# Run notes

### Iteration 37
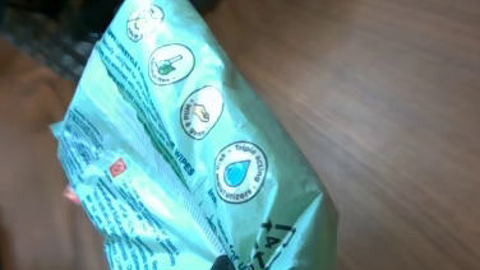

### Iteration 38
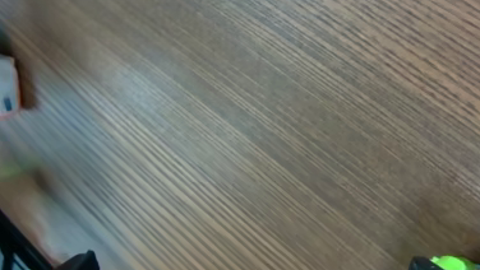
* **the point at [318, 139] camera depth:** 22.5 centimeters.
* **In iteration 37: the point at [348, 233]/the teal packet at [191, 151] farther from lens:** The point at [348, 233].
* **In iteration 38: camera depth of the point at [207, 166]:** 27.4 centimeters.
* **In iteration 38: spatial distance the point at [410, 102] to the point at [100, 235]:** 28.4 centimeters.
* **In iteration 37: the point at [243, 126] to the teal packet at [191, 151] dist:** 1.4 centimeters.
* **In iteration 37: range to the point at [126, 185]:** 11.7 centimeters.
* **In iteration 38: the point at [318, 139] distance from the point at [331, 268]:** 8.1 centimeters.
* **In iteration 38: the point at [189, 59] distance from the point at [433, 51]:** 13.9 centimeters.
